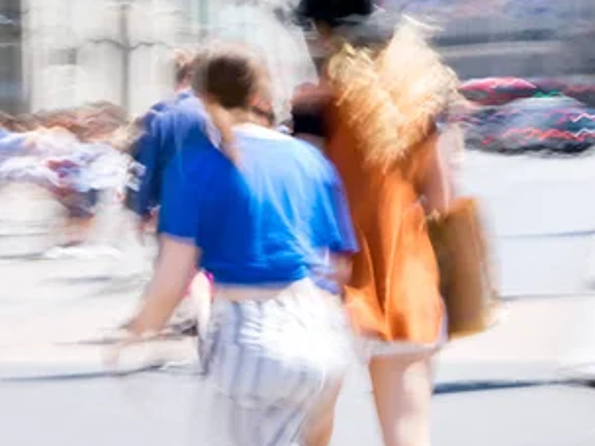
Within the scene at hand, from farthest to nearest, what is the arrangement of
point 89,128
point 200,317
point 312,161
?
point 89,128 → point 200,317 → point 312,161

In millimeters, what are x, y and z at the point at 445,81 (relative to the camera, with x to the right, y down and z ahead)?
(372, -357, 4542)

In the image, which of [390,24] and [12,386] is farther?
[12,386]

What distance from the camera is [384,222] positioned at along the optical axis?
14.8 ft

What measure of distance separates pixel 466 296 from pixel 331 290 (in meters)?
0.47

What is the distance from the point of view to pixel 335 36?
4.53 m

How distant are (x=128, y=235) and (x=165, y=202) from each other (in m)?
17.3

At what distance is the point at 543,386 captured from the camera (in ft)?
33.4

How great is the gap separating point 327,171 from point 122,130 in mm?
14099

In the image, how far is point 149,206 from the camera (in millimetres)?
9391

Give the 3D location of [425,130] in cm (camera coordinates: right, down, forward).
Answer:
(32, -23, 449)

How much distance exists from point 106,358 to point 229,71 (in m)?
0.85

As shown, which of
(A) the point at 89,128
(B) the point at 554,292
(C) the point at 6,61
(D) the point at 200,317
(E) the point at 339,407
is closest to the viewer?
(D) the point at 200,317

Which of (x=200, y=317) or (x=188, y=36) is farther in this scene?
(x=188, y=36)

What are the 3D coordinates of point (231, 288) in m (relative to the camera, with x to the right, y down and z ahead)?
(-0.16, 0.16, 4.29)

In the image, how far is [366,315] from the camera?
451 centimetres

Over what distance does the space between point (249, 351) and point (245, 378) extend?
0.06m

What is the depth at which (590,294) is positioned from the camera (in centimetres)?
1554

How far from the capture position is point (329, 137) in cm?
459

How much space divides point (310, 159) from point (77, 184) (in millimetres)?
16127

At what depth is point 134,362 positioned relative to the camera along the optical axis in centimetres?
1112

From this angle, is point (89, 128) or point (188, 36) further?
point (188, 36)

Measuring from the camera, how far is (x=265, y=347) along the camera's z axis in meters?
4.20
